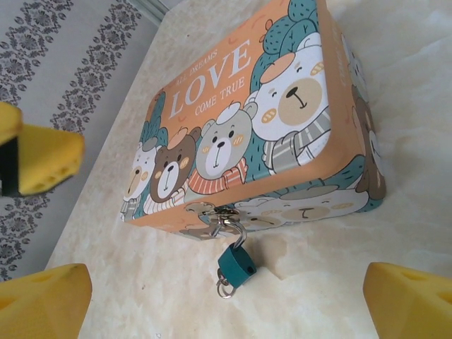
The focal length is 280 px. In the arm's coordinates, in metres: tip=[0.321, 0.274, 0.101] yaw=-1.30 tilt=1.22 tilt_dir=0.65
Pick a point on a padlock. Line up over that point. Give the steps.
Padlock: pixel (235, 266)
Spot straight below the gripper: (346, 307)
Gap right in the picture ≈ -0.058 m
Gap up in the picture ≈ 0.030 m
Picture right, in the arm's axes = (cos(yaw), sin(yaw)) = (cos(-1.30), sin(-1.30)) = (0.267, -0.964)
Picture up, in the arm's axes = (-sin(yaw), cos(yaw)) = (0.964, 0.267)
Move = gap right × picture right + gap up × picture up = -0.058 × (0.267, -0.964) + 0.030 × (0.964, 0.267) = (0.013, 0.064) m
Goal = tip + move = (0.321, 0.274) + (0.013, 0.064) = (0.334, 0.338) m
Length of the move = √(0.013² + 0.064²) = 0.065 m
Lined up already (within 0.02 m)? 0.065 ≥ 0.02, so no
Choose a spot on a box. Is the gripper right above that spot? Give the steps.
Box: pixel (240, 134)
Spot straight below the gripper: (346, 307)
Gap right in the picture ≈ -0.003 m
Gap up in the picture ≈ 0.076 m
Picture right, in the arm's axes = (cos(yaw), sin(yaw)) = (cos(-1.30), sin(-1.30)) = (0.267, -0.964)
Picture up, in the arm's axes = (-sin(yaw), cos(yaw)) = (0.964, 0.267)
Move = gap right × picture right + gap up × picture up = -0.003 × (0.267, -0.964) + 0.076 × (0.964, 0.267) = (0.072, 0.023) m
Goal = tip + move = (0.321, 0.274) + (0.072, 0.023) = (0.393, 0.297) m
Length of the move = √(0.072² + 0.023²) = 0.076 m
Lined up (within 0.02 m)? 0.076 ≥ 0.02, so no
